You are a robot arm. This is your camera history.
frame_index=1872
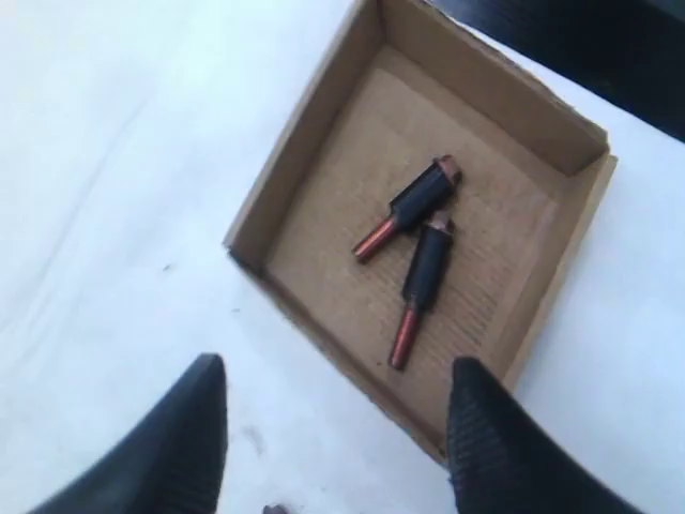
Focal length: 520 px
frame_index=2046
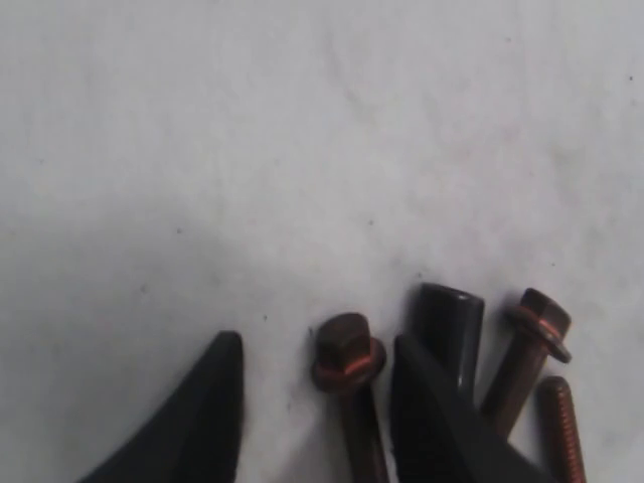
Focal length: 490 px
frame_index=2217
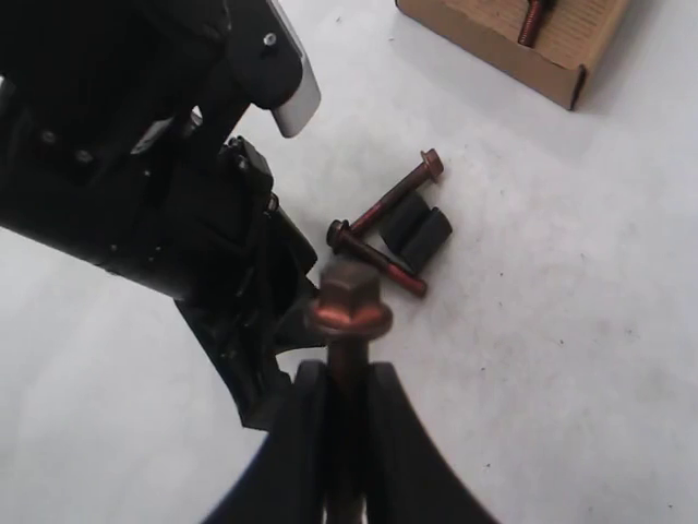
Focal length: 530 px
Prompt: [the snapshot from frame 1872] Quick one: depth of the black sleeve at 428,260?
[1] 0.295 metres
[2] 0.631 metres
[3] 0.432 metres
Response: 1

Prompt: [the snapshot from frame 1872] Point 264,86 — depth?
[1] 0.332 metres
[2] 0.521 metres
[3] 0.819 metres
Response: 1

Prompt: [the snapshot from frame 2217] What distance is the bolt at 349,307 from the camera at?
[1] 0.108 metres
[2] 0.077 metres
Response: 1

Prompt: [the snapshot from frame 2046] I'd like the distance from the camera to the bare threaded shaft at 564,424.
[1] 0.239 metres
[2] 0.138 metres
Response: 2

